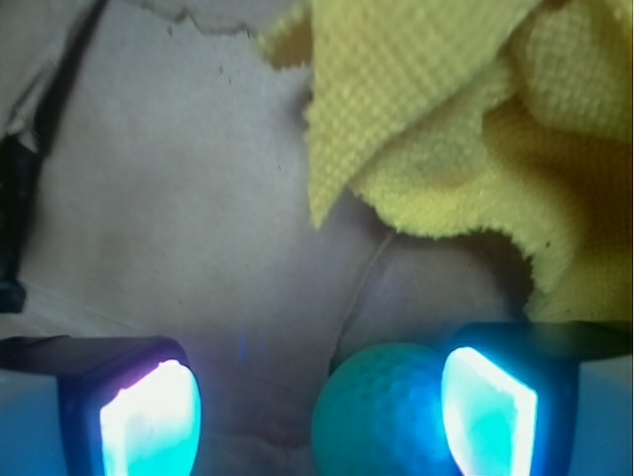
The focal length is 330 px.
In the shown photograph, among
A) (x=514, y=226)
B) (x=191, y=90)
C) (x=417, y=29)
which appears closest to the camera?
(x=417, y=29)

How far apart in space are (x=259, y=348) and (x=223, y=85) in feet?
0.241

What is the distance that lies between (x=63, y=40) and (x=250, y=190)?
0.067 meters

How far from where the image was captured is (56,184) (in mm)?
90

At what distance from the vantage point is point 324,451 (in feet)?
0.235

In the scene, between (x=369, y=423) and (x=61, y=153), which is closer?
(x=369, y=423)

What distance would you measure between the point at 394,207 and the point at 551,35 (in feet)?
0.127

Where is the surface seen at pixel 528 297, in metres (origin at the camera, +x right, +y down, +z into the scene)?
(0.065, 0.015, 0.089)

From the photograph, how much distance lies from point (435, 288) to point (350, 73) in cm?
6.5

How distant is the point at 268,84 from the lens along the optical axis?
85mm

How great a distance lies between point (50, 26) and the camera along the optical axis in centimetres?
8.2

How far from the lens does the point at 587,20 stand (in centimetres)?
4.2

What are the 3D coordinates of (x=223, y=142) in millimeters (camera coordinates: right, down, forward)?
(-21, -27, 87)

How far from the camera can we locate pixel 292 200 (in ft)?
0.292

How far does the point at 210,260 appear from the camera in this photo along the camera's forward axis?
0.303ft

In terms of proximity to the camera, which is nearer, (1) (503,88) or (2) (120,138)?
(1) (503,88)

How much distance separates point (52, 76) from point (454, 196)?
0.357ft

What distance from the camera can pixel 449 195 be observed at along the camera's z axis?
72mm

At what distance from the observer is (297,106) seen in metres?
0.085

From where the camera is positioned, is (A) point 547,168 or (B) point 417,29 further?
(A) point 547,168

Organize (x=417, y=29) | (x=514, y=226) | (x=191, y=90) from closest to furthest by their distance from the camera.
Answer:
(x=417, y=29)
(x=514, y=226)
(x=191, y=90)

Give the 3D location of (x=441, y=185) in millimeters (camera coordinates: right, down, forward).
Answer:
(30, -12, 69)

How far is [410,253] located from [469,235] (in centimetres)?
1.6
